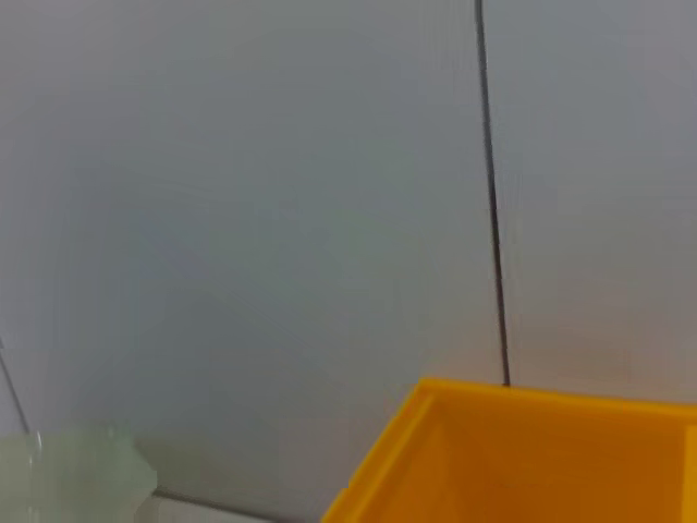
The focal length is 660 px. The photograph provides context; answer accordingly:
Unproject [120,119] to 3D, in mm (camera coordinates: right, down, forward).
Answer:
(-132, -81, 373)

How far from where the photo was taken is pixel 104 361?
46.1 cm

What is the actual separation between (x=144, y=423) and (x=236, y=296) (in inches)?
5.78

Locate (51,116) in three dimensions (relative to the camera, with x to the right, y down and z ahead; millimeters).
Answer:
(-181, -87, 396)

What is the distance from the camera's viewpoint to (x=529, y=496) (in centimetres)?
33.9

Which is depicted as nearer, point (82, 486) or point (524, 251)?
point (524, 251)

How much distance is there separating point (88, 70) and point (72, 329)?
0.611 ft

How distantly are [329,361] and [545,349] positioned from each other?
12.1cm

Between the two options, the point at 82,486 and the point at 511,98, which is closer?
the point at 511,98

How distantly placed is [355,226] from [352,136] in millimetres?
46

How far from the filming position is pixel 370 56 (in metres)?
0.30

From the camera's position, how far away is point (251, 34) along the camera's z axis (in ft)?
1.04

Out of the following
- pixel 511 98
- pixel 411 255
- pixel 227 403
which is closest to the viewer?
pixel 511 98

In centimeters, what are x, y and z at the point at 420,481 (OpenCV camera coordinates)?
(3.1, 10.5, 32.0)

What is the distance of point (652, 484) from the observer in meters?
0.30

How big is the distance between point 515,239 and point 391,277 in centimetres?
6.7

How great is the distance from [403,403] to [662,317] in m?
0.14

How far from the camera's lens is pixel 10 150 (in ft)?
1.39

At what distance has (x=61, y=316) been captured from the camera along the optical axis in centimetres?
46.4

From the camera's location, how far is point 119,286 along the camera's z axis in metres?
0.43

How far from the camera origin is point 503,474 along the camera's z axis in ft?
1.12

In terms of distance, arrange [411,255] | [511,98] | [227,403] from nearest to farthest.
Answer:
1. [511,98]
2. [411,255]
3. [227,403]

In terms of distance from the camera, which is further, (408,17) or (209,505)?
(209,505)
